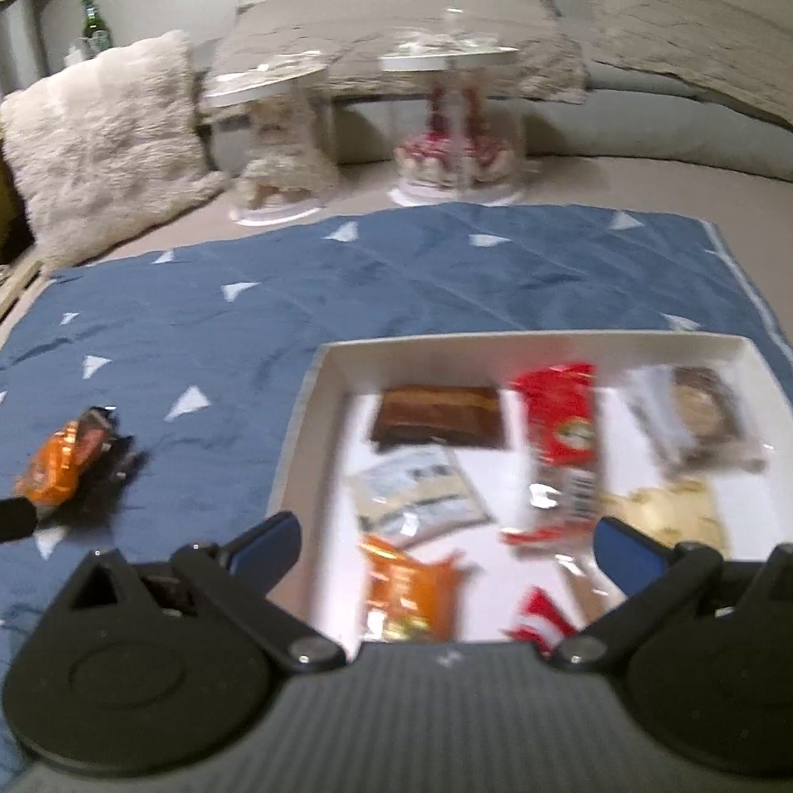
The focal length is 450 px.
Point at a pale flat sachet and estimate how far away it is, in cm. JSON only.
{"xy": [419, 495], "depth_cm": 27.3}
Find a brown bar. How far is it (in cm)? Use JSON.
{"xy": [440, 418], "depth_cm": 30.5}
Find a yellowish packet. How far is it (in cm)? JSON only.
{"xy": [669, 513], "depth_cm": 23.0}
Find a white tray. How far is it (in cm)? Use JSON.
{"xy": [510, 345], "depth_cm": 30.8}
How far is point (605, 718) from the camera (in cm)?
4.3
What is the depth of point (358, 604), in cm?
23.7
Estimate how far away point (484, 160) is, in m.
0.531
